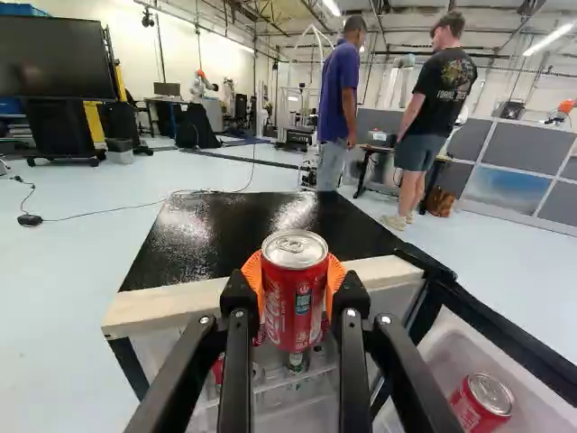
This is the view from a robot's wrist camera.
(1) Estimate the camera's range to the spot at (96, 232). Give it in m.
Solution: about 1.7 m
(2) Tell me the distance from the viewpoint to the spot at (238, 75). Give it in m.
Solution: about 7.4 m
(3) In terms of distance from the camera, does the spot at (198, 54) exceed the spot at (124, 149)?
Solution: yes
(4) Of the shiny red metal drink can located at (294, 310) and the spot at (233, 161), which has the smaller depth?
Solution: the shiny red metal drink can located at (294, 310)
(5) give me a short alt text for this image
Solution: a robot-style gripper holds up a red drink can in a bright workshop while two people stand nearby.
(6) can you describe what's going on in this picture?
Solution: a black gripper with orange pads is holding a red soda can in front of a low black-topped surface with a pale wooden edge. another red can sits in a whitish bin at the lower right. two people stand in the background of a bright, workshop-like room with a big screen on a stand.
